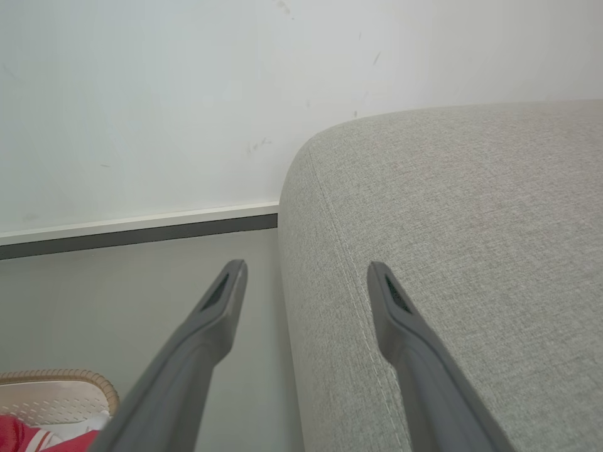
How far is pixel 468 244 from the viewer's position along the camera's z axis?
0.175 metres

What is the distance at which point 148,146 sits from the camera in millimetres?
569

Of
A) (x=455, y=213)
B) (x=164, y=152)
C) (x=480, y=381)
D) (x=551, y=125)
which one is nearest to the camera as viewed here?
(x=480, y=381)

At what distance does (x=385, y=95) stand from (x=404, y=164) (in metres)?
0.381

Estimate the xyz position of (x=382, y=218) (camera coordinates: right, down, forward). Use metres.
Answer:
(0.056, -0.005, 0.213)

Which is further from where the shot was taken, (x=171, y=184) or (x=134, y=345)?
(x=171, y=184)

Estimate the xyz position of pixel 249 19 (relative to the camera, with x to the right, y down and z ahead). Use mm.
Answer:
(-79, -309, 476)

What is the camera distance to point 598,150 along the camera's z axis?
0.733 feet

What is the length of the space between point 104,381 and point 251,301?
28.3 cm

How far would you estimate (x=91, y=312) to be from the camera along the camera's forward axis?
55.3 centimetres

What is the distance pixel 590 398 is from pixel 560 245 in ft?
0.275

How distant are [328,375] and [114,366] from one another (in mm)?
457

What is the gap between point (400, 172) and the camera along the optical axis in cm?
24.3

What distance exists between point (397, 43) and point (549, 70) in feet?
1.061

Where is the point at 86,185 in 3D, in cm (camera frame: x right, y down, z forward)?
(-41.6, -7.8, 59.6)

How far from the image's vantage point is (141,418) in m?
0.054

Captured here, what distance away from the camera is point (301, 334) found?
225mm

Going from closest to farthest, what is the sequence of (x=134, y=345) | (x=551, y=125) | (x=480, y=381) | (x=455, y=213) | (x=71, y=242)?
(x=480, y=381), (x=455, y=213), (x=551, y=125), (x=134, y=345), (x=71, y=242)

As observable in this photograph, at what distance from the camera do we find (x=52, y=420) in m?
0.353

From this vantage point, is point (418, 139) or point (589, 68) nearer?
point (418, 139)

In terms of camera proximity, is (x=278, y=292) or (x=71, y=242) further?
(x=71, y=242)

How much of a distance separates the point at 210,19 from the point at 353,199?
1.330ft

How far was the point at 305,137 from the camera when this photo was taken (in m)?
0.600
